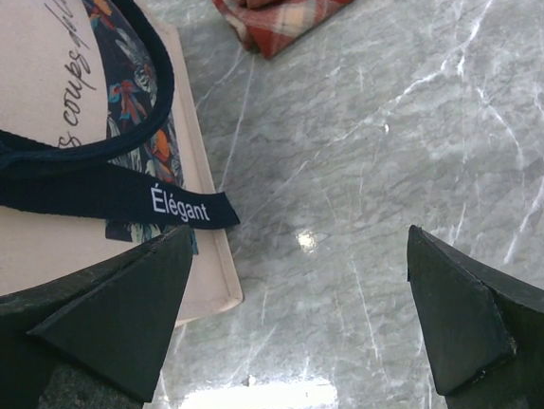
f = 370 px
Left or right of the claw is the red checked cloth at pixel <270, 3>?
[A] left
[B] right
A
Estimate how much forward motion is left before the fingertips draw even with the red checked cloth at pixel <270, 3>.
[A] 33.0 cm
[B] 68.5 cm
A
